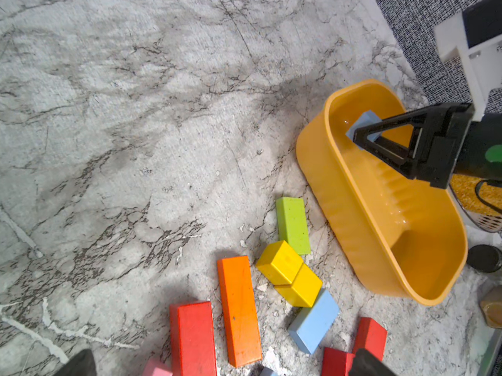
| the red block seen at (x=192, y=347) left or right of hand | left |
| the red block seen at (x=192, y=347) forward distance from tips along the gripper's axis | 2.7 inches |
